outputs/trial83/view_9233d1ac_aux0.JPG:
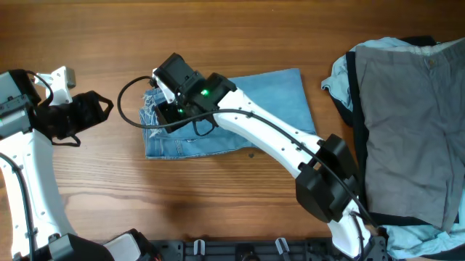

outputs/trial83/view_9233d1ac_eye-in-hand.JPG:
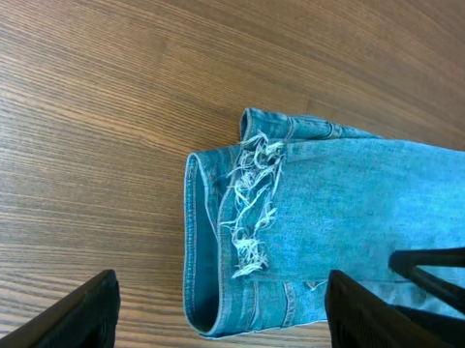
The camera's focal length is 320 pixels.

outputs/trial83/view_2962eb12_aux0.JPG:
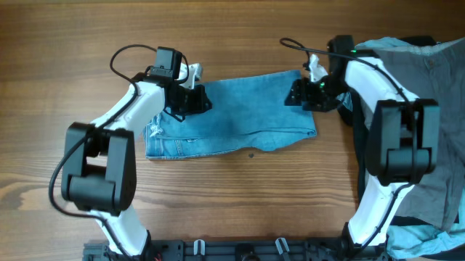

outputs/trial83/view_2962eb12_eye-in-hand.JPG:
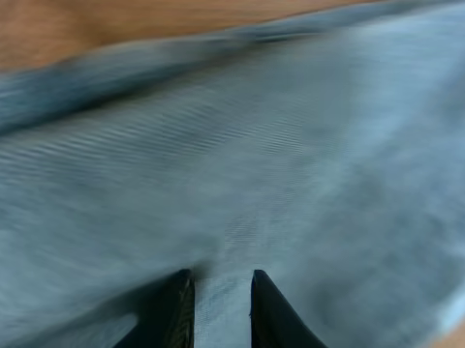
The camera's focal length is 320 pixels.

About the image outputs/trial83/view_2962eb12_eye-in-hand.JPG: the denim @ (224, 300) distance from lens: 147 millimetres
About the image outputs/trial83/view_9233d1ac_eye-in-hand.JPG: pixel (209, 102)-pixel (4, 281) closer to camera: pixel (4, 281)
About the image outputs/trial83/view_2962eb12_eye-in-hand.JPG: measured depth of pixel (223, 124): 127 millimetres
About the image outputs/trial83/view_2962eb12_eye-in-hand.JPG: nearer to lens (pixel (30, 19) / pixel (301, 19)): pixel (30, 19)
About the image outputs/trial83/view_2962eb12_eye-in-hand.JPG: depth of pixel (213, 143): 127 millimetres
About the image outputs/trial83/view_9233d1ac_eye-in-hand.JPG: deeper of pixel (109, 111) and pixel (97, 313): pixel (109, 111)
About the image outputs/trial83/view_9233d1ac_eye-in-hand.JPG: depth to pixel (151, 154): 274 millimetres
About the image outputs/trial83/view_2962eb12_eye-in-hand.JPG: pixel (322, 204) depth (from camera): 170 millimetres
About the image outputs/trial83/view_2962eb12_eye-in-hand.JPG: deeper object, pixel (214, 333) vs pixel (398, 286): pixel (398, 286)
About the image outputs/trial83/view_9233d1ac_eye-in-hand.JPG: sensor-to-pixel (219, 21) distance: 305 millimetres
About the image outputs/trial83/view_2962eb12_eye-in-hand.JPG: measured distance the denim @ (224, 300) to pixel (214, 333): 17 millimetres
